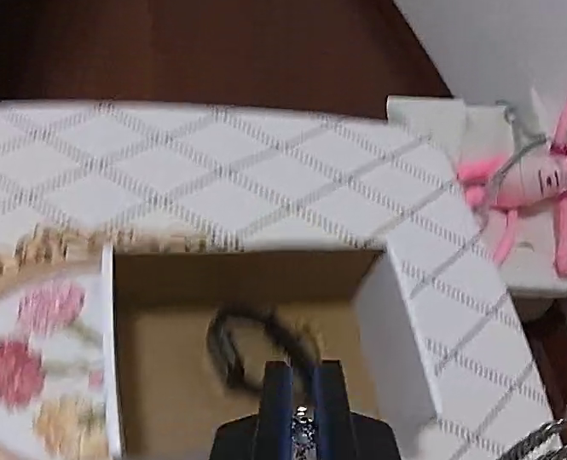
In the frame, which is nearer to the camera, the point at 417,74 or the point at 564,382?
the point at 564,382

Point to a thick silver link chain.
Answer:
(540,452)

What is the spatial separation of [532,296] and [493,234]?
0.415 ft

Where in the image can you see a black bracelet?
[251,342]

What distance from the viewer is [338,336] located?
36.3cm

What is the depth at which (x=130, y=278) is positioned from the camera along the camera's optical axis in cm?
30.8

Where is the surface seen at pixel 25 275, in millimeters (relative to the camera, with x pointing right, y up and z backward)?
(-179, -31, -330)

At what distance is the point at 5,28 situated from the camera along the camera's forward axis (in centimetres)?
112.8

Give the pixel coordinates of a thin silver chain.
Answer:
(299, 448)

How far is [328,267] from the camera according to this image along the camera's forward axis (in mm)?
339

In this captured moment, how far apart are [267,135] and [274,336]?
20.3 cm

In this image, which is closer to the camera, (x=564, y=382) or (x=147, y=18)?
(x=564, y=382)

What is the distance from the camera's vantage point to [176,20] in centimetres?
130.6

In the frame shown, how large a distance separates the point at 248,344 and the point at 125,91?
3.003 feet

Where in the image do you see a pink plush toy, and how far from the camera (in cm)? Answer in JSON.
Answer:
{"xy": [540, 188], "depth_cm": 83.9}

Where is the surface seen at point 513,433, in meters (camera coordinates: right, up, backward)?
(0.175, -0.155, -0.351)

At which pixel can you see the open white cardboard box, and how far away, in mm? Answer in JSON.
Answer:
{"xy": [400, 333], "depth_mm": 316}

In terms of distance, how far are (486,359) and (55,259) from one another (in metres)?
0.334

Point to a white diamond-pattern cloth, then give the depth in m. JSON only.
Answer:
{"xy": [157, 171], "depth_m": 0.412}

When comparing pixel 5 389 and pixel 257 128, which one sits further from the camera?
pixel 257 128

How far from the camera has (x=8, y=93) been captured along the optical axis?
1.013m

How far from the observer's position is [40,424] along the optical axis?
0.276 m

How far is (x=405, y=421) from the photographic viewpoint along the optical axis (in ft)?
1.005
